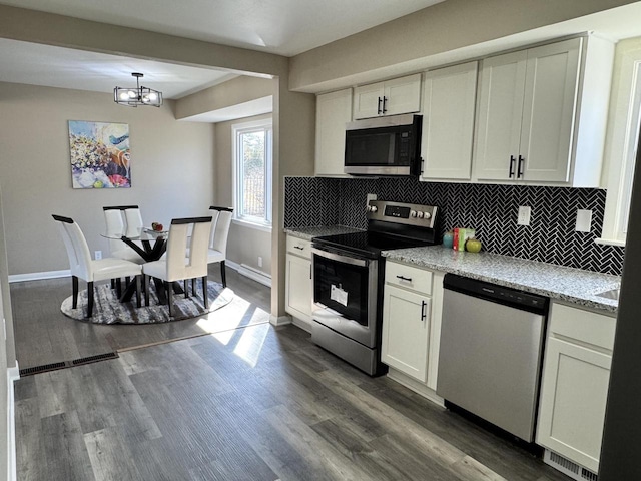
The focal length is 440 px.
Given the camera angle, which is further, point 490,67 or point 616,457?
point 490,67

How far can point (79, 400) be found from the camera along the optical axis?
2.79 m

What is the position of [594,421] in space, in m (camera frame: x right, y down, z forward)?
(1.24, 0.82, 1.98)

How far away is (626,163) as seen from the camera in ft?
7.84

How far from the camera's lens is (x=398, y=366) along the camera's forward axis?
3027 millimetres

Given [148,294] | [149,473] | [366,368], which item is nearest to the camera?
[149,473]

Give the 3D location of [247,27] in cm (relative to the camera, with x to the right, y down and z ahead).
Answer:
(-50, -147, 303)

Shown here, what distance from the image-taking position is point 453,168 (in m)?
2.86

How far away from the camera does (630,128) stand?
2.38 metres

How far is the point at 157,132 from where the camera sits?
21.1 ft

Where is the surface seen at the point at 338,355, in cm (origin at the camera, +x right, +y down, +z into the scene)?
(14, 91, 347)

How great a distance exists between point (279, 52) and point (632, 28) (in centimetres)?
250

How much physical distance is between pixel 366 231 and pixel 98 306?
2.93 metres

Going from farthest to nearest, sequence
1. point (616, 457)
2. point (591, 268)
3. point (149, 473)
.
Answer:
point (591, 268), point (149, 473), point (616, 457)

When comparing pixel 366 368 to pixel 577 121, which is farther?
pixel 366 368

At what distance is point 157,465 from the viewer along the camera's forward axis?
86.5 inches

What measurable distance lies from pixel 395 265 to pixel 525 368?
40.7 inches

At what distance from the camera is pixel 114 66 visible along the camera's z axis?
4328mm

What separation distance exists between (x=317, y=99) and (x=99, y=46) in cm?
182

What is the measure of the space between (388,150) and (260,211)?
10.3ft

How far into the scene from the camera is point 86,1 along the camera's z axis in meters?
2.59

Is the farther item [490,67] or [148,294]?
[148,294]

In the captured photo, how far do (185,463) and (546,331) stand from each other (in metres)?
1.92
